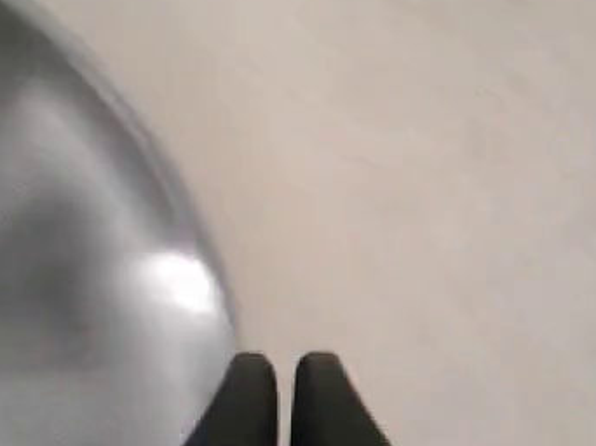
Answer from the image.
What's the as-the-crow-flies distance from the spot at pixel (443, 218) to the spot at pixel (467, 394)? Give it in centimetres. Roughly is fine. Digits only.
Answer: 4
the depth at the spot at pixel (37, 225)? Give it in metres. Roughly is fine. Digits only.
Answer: 0.17
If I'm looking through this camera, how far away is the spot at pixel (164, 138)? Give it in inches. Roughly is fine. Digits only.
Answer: 7
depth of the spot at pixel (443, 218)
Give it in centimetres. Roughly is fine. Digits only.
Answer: 20
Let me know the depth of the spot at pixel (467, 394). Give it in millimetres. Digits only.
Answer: 207
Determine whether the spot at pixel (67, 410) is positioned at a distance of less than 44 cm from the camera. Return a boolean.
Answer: true
